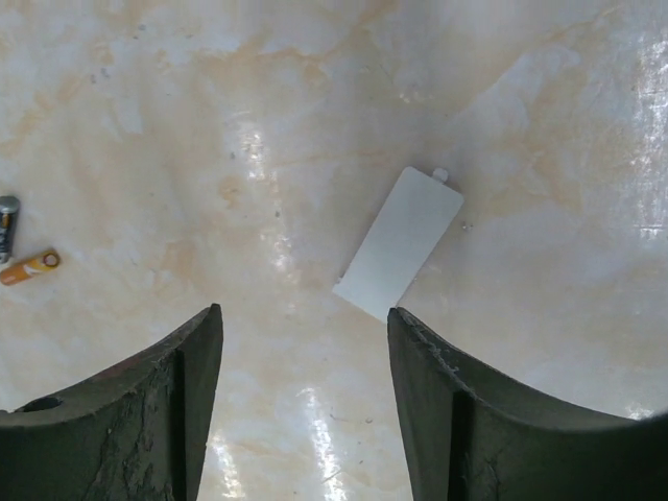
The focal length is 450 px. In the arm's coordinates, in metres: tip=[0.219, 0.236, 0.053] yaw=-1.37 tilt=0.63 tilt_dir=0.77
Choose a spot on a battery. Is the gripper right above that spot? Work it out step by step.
Battery: at (7, 203)
Where the gripper would land: (343, 270)
Gap right in the picture ≈ -0.182 m
Gap up in the picture ≈ 0.014 m
Picture right, in the arm's axes = (cos(yaw), sin(yaw)) = (cos(-1.37), sin(-1.37)) = (0.199, -0.980)
Picture up, in the arm's axes = (-sin(yaw), cos(yaw)) = (0.980, 0.199)
Move = gap right × picture right + gap up × picture up = -0.182 × (0.199, -0.980) + 0.014 × (0.980, 0.199) = (-0.022, 0.181) m
Target = tip + move = (0.219, 0.236) + (-0.022, 0.181) = (0.197, 0.417) m
Length of the move = √((-0.022)² + 0.181²) = 0.182 m
Lined up (within 0.02 m)? 0.182 ≥ 0.02, so no
